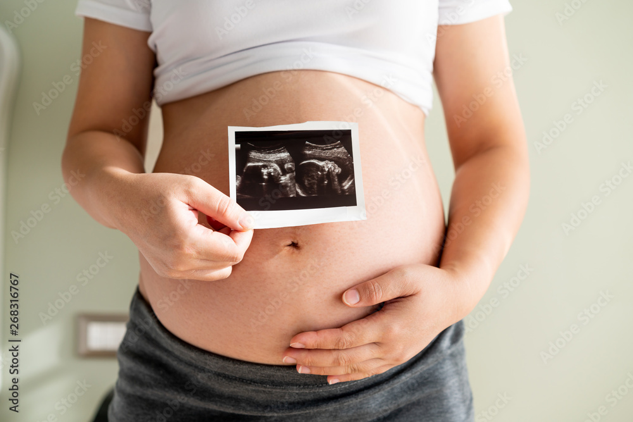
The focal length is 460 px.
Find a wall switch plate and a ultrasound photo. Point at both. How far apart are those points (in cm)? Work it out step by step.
Wall switch plate: pixel (100, 334), depth ≈ 71.7 cm
Ultrasound photo: pixel (297, 171), depth ≈ 37.9 cm
Offset across the image ≈ 39.3 cm
Depth offset = 71.7 - 37.9 = 33.8 cm
Straight-line distance = √(offset across the image² + depth offset²) = √(39.3² + 33.8²) = 51.8 cm
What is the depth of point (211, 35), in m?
0.42
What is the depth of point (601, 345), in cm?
68.6
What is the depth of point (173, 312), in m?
0.41
